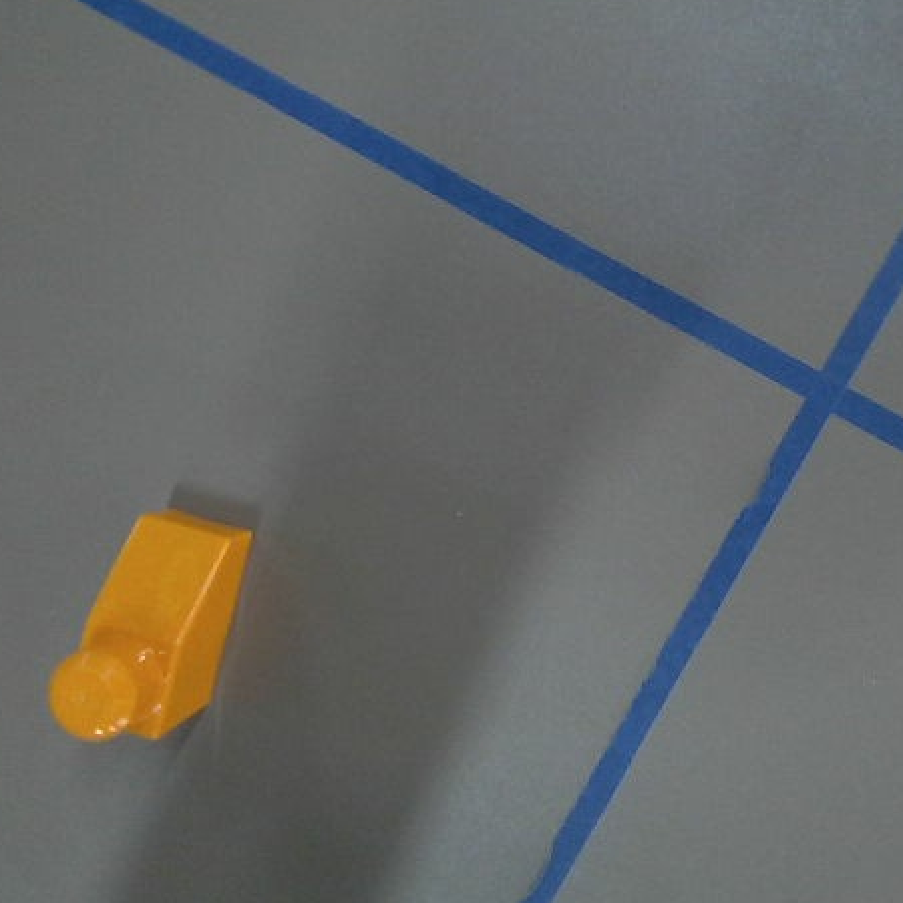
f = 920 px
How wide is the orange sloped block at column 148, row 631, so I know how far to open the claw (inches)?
around 1.8 inches

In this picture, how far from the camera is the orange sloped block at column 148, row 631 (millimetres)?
around 287 millimetres

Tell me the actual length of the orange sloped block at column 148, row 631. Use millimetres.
around 74 millimetres

